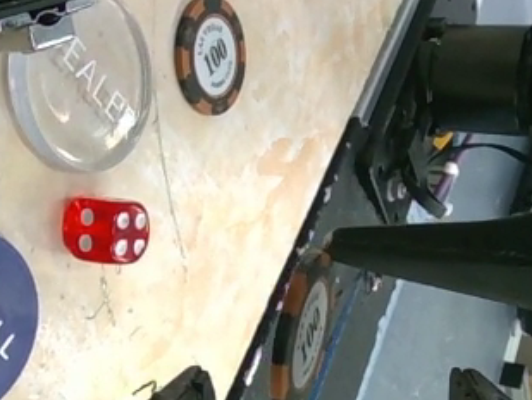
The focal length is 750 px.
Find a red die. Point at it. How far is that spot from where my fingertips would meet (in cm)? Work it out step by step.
Where the fingertips would meet: pixel (330, 386), depth ≈ 14.9 cm
Red die: pixel (102, 228), depth ≈ 20.4 cm
Ahead = object depth − fingertip depth = 20.4 − 14.9 = 5.5 cm
Right of the fingertips ≈ -6.3 cm
Down from the fingertips ≈ -3.6 cm
Straight-line distance = √(ahead² + right² + down²) = √(5.5² + (-6.3)² + (-3.6)²) = 9.1 cm
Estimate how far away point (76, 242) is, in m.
0.207
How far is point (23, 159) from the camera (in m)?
0.192
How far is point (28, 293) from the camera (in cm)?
19.6
